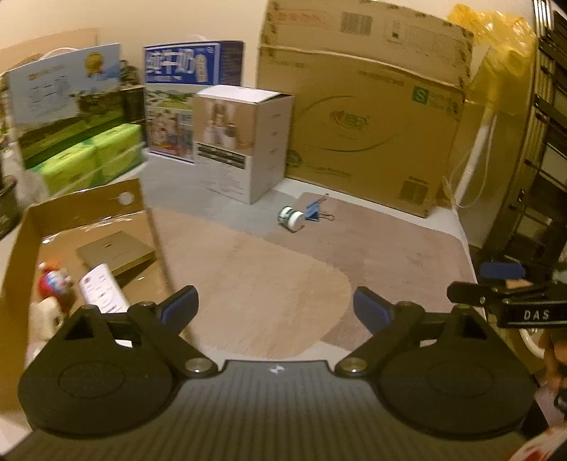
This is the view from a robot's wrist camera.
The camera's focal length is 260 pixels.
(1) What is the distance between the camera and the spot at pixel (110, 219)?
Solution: Around 0.378 meters.
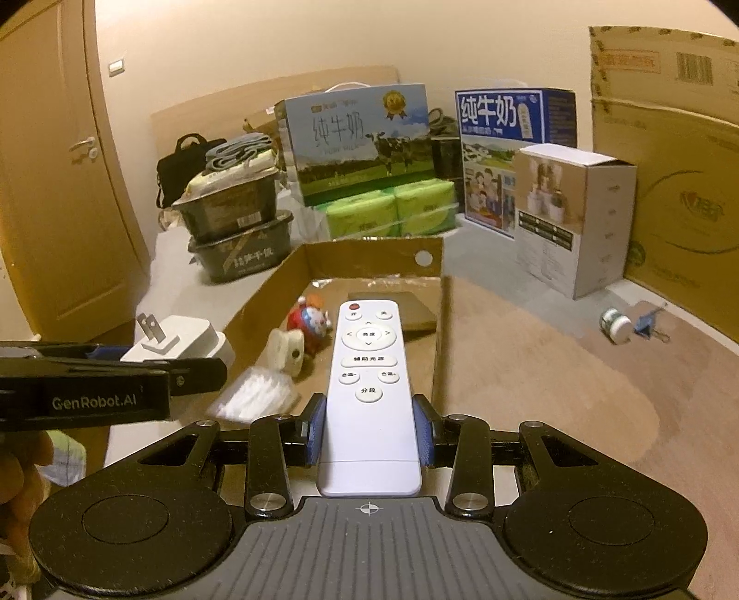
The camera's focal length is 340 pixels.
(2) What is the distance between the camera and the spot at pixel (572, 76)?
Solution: Around 0.799 meters.
